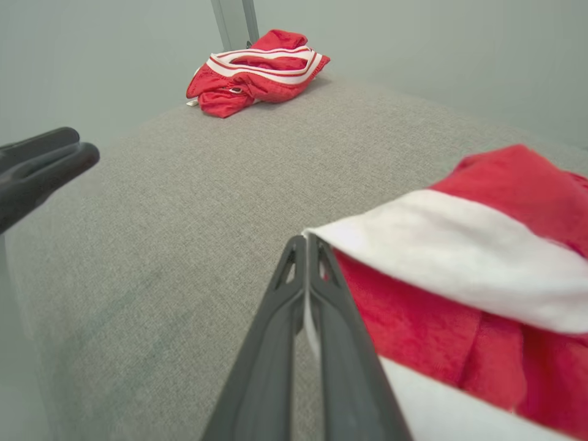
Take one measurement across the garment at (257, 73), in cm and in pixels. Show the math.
Physical size ≈ 17.6 cm
Edges: (198, 97), (315, 50)
Size in pixels = √((315 - 198)² + (97 - 50)²) = 126 px
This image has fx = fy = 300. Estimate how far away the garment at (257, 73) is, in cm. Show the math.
Distance from the camera = focal length · physical size / size in pixels = 300 · 17.6 / 126 = 41.9 cm
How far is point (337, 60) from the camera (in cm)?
81.5
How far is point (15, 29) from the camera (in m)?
0.645
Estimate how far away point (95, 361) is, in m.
0.205
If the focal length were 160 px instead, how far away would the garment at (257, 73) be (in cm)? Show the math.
Distance from the camera = focal length · physical size / size in pixels = 160 · 17.6 / 126 = 22.3 cm
